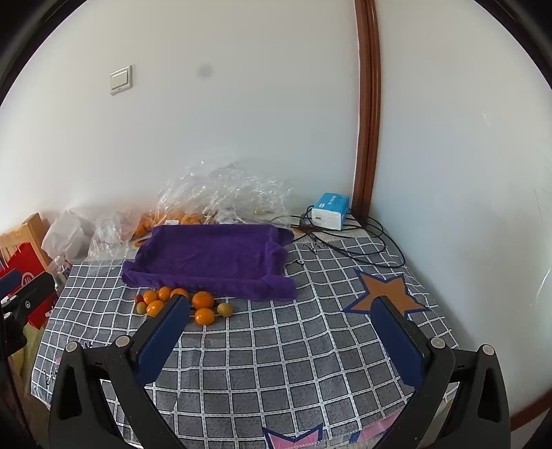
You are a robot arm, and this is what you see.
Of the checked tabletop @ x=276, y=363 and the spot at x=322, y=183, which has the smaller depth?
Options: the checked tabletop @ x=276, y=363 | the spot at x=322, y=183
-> the checked tabletop @ x=276, y=363
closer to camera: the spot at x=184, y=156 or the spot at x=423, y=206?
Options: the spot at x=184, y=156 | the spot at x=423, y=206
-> the spot at x=423, y=206
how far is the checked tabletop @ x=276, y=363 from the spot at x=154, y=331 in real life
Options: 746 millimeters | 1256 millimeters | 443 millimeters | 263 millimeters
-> 263 millimeters
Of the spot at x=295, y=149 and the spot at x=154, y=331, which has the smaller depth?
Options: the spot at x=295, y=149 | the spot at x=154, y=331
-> the spot at x=154, y=331
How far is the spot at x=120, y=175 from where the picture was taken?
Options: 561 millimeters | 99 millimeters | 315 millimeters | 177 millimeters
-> 561 millimeters
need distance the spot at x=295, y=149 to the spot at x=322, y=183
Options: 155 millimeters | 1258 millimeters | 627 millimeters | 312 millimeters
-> 155 millimeters
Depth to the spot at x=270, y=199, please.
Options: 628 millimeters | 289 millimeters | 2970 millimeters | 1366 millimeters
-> 628 millimeters
